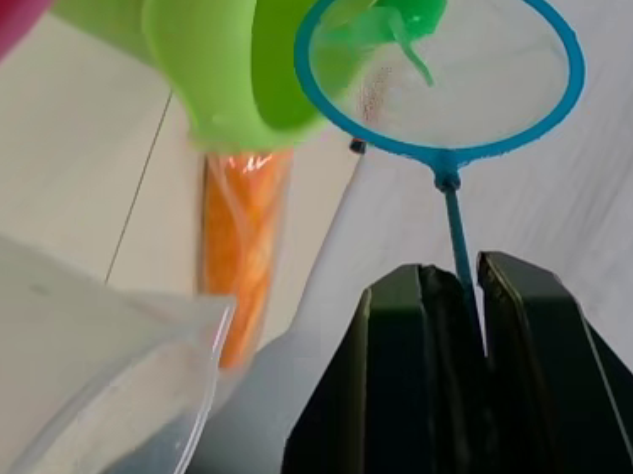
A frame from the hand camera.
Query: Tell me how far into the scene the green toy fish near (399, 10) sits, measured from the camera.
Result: 6.9 inches.
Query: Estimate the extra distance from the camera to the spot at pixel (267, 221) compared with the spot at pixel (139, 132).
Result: 3.0 inches.
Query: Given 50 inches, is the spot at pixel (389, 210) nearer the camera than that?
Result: Yes.
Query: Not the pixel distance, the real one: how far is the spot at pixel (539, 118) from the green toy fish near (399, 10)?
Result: 1.9 inches.
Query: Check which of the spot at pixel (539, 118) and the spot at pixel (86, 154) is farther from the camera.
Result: The spot at pixel (86, 154).
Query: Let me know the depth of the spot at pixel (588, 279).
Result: 23.6 inches.
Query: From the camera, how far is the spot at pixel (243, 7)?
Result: 6.3 inches.
